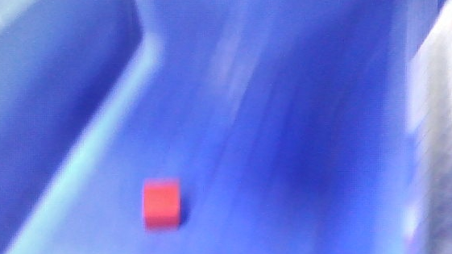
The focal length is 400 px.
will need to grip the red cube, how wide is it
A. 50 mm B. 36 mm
B. 36 mm
